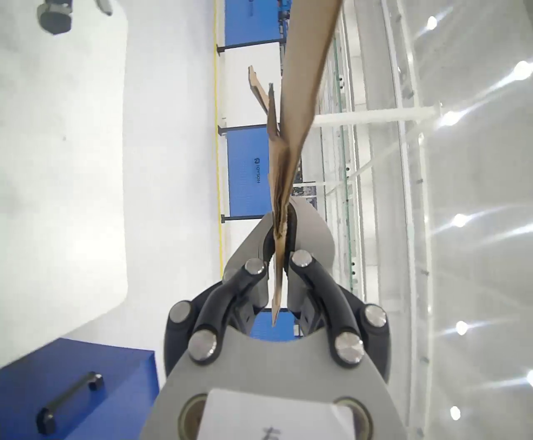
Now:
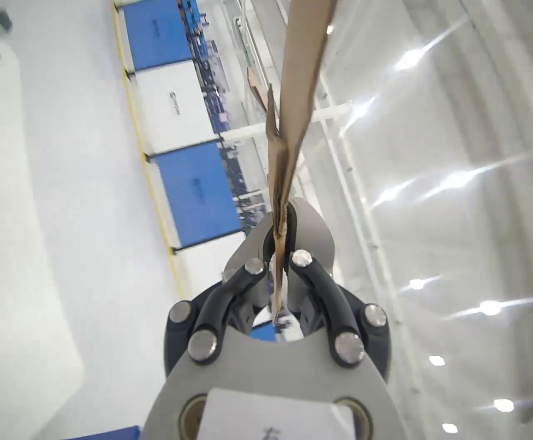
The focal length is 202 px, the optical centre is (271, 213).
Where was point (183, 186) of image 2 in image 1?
[242, 163]
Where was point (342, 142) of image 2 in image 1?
[419, 149]
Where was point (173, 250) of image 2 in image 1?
[223, 218]
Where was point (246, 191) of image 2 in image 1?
[302, 180]
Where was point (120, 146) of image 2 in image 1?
[198, 115]
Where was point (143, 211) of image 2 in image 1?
[203, 178]
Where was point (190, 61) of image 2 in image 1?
[277, 43]
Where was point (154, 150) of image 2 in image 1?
[226, 124]
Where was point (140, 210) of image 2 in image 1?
[201, 176]
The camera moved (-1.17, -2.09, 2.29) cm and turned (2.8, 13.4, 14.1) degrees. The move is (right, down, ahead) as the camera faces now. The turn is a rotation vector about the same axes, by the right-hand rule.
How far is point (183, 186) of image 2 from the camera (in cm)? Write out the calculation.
In image 1: (242, 163)
Lens distortion: small
Corrected for the turn = (242, 163) rotated by (-2.8, -13.4, -14.1) degrees = (181, 185)
Disparity in x = 181 - 183 = -2 px, too small to triangulate
Estimated depth ≈ 311.0 cm
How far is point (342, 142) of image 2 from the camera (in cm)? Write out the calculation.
In image 1: (419, 149)
Lens distortion: small
Corrected for the turn = (419, 149) rotated by (-2.8, -13.4, -14.1) degrees = (339, 142)
Disparity in x = 339 - 342 = -3 px, too small to triangulate
Estimated depth ≈ 450.2 cm
